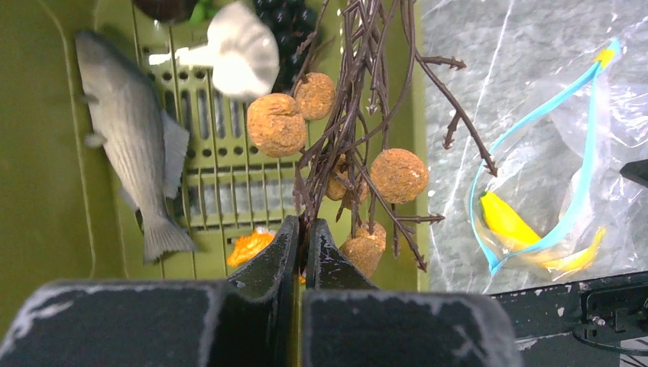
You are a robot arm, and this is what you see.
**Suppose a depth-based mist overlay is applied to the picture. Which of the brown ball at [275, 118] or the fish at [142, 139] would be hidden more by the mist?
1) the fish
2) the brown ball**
1

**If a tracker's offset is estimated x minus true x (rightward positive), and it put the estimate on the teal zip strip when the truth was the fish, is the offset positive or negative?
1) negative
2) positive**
2

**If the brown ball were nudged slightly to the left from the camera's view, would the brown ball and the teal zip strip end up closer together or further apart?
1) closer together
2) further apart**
2

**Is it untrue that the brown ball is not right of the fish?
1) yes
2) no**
1

